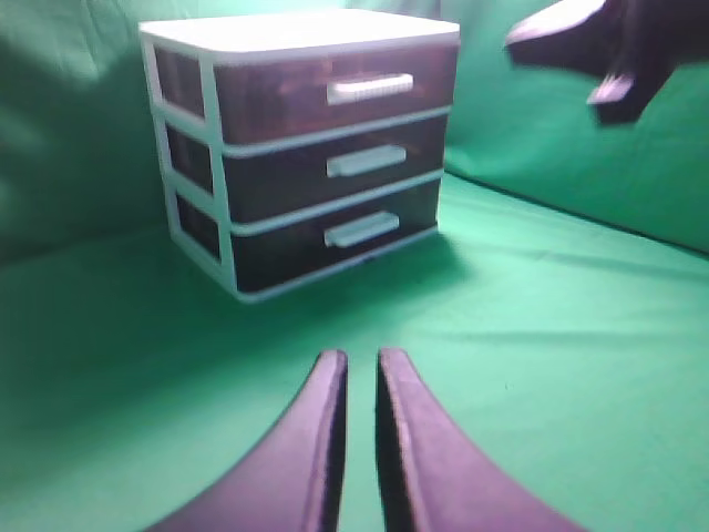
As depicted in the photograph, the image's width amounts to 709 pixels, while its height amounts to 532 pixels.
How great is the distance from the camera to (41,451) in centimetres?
45.5

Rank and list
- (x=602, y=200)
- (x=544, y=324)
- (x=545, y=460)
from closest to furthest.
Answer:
(x=545, y=460) → (x=544, y=324) → (x=602, y=200)

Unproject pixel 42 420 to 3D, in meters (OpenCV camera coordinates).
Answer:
(-0.276, 0.153, 0.486)

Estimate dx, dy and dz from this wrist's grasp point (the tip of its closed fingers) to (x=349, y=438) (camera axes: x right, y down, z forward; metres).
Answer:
(-0.007, 0.135, 0.358)

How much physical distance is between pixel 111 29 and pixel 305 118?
28.2 cm

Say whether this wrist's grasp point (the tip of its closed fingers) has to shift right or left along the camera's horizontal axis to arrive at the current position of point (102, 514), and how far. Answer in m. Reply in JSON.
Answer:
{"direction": "left", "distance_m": 0.188}

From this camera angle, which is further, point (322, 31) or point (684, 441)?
point (322, 31)

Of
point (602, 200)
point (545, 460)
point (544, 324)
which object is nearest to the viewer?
point (545, 460)

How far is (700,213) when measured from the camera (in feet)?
2.53

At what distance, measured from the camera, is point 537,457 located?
46.5 cm

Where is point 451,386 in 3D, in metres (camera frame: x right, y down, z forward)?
(0.096, 0.136, 0.539)

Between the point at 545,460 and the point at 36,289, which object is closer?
the point at 545,460

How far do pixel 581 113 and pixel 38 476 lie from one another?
81.7 centimetres

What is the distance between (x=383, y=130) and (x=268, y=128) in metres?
0.17

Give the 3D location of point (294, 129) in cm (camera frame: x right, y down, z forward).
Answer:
(-6.6, -13.1, 60.1)

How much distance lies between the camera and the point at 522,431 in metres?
0.49

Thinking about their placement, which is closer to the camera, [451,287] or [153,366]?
[153,366]

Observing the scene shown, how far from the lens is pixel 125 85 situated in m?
0.71

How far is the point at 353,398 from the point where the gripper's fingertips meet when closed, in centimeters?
41.6

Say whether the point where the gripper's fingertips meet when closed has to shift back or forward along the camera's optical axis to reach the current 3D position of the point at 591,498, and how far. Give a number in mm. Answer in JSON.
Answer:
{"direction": "forward", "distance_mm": 311}

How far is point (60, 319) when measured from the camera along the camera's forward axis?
61.9 centimetres

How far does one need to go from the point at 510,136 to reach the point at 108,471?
2.551 feet

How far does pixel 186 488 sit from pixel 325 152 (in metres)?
0.38

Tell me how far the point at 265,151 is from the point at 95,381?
286 mm

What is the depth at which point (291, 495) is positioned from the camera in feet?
0.22

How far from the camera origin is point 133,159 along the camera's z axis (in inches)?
29.75

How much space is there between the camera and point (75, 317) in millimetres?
622
